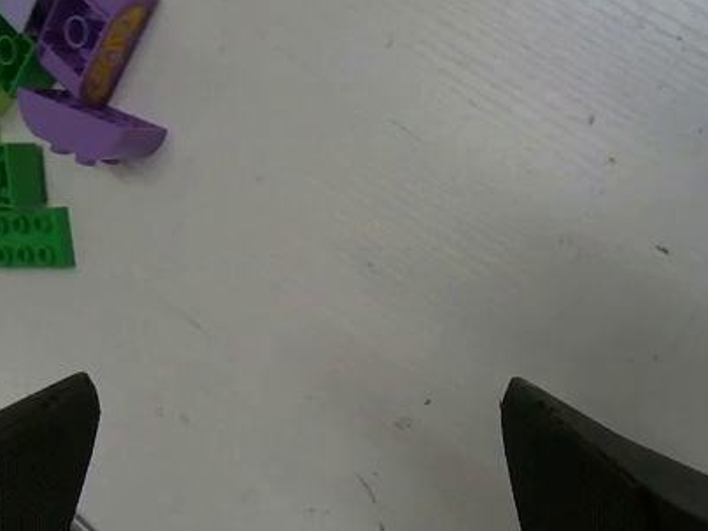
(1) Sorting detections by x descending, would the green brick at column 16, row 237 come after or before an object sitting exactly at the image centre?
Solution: After.
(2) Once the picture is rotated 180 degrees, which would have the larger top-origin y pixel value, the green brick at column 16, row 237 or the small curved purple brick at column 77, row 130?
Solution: The small curved purple brick.
